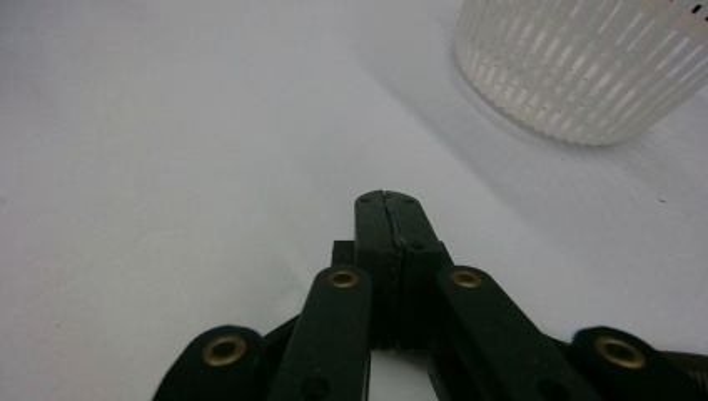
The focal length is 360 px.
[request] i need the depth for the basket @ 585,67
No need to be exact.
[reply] The estimated depth of the basket @ 585,67 from the camera is 161 mm.
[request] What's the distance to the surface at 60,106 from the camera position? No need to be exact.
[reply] Judging by eye, the surface at 60,106 is 183 mm from the camera.
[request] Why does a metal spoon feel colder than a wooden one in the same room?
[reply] Metal conducts heat away from your hand faster than wood does.
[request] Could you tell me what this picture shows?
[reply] A black gripper with its jaws closed points across a plain white surface toward a white slatted plastic basket in the upper right.
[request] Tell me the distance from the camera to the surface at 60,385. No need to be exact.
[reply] The surface at 60,385 has a depth from the camera of 121 mm.
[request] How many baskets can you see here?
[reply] There is one basket.
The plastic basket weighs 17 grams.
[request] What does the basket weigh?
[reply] 17 grams
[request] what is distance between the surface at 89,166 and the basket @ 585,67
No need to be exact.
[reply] The surface at 89,166 and the basket @ 585,67 sit about 229 mm from each other.
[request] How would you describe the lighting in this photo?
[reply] Dim and soft, with faint shadows
